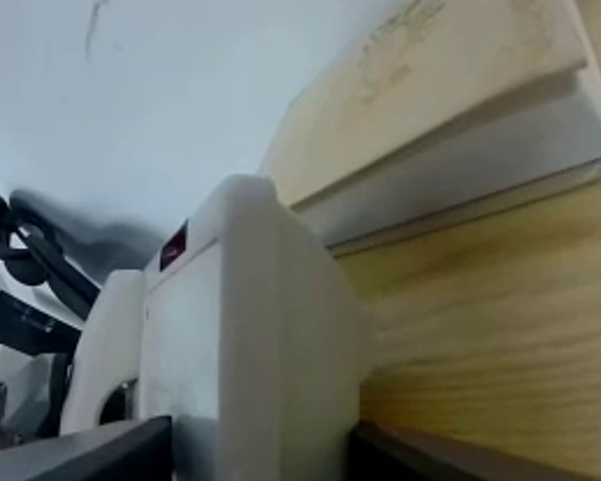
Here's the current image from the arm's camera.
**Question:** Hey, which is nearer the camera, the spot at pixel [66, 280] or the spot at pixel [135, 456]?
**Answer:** spot at pixel [135, 456]

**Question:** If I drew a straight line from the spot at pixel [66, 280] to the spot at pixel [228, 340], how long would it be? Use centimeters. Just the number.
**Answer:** 55.9

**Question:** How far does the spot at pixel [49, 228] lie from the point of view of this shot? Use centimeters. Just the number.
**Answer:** 68.8

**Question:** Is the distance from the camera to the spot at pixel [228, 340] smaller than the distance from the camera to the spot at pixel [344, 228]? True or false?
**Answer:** True.

